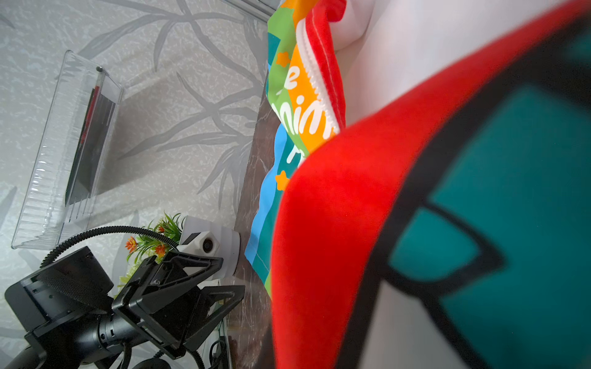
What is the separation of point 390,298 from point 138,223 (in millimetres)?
637

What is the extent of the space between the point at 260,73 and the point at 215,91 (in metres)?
0.144

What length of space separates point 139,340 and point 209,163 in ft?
1.828

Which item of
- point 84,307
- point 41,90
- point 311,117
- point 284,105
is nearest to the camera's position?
point 311,117

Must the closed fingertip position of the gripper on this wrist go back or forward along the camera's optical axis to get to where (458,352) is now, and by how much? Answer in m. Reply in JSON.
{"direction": "back", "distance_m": 0.042}

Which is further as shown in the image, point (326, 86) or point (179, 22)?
point (179, 22)

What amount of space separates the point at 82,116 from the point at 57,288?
0.427 meters

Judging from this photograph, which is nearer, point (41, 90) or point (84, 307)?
point (84, 307)

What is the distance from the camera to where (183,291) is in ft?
0.697

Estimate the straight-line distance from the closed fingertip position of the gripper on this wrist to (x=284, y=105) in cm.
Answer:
13.4

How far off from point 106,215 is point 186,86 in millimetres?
368

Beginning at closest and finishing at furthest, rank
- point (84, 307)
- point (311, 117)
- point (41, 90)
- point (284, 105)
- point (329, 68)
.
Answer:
point (329, 68) → point (311, 117) → point (284, 105) → point (84, 307) → point (41, 90)

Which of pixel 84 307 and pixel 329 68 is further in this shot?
pixel 84 307

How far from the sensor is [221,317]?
238mm

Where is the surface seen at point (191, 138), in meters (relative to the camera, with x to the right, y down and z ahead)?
(-0.267, -0.123, 0.573)

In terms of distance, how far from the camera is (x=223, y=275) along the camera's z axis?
1.442 feet

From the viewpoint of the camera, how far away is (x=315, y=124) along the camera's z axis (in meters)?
0.141

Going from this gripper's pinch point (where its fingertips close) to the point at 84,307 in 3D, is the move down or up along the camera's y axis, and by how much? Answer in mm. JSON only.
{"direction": "down", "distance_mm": 78}

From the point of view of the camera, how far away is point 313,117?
141 millimetres

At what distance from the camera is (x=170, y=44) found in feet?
1.769

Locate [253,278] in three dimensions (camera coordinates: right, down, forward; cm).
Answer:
(-5.3, 13.4, 32.1)

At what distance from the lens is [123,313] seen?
0.676ft

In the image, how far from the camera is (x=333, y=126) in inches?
4.85

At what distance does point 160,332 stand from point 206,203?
545 mm

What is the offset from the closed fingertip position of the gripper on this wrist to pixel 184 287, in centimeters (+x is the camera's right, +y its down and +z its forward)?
(-10.5, 4.7, 11.8)

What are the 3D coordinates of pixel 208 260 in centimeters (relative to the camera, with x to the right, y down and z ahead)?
(-9.0, 8.0, 23.8)

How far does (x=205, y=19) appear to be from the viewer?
22.21 inches
